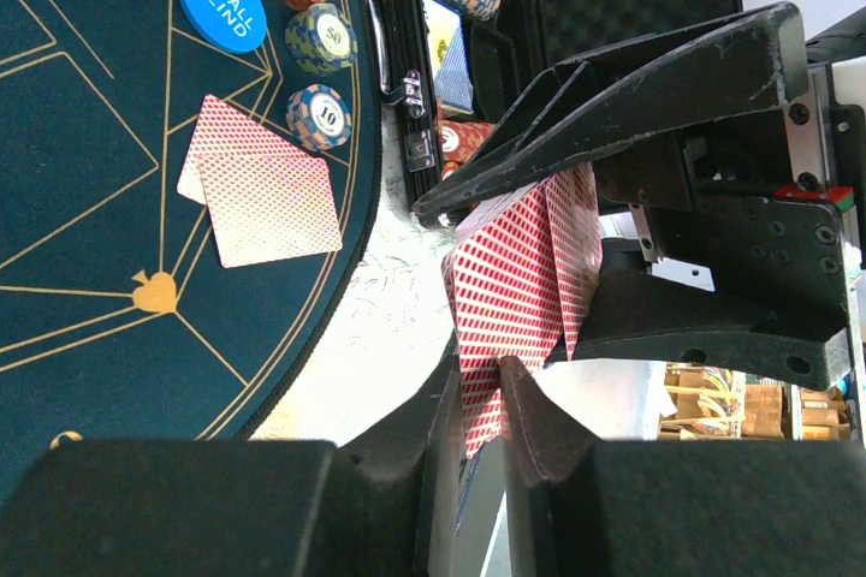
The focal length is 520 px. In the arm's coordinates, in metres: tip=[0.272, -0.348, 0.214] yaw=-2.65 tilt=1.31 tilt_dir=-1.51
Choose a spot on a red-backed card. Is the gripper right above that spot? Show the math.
Red-backed card: pixel (227, 132)
Going straight down, the gripper lands at: (155, 373)
Offset right in the picture ≈ 0.020 m
Offset up in the picture ≈ 0.138 m
Picture right, in the arm's axes = (cos(yaw), sin(yaw)) = (cos(-2.65), sin(-2.65)) = (-0.882, -0.472)
Picture up, in the arm's axes = (-sin(yaw), cos(yaw)) = (0.472, -0.882)
Move = offset right × picture right + offset up × picture up = 0.020 × (-0.882, -0.472) + 0.138 × (0.472, -0.882) = (0.047, -0.131) m
Goal = tip + move = (0.272, -0.348) + (0.047, -0.131) = (0.319, -0.479) m
Distance to move = √(0.047² + (-0.131)²) = 0.139 m
Lined up (within 0.02 m)? 0.139 ≥ 0.02, so no
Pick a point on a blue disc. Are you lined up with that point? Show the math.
Blue disc: pixel (231, 27)
Going straight down, the gripper lands at: (155, 373)
Offset right in the picture ≈ 0.012 m
Offset up in the picture ≈ 0.200 m
Picture right, in the arm's axes = (cos(yaw), sin(yaw)) = (cos(-2.65), sin(-2.65)) = (-0.882, -0.472)
Picture up, in the arm's axes = (-sin(yaw), cos(yaw)) = (0.472, -0.882)
Move = offset right × picture right + offset up × picture up = 0.012 × (-0.882, -0.472) + 0.200 × (0.472, -0.882) = (0.084, -0.182) m
Goal = tip + move = (0.272, -0.348) + (0.084, -0.182) = (0.356, -0.530) m
Distance to move = √(0.084² + (-0.182)²) = 0.200 m
Lined up (within 0.02 m)? 0.200 ≥ 0.02, so no
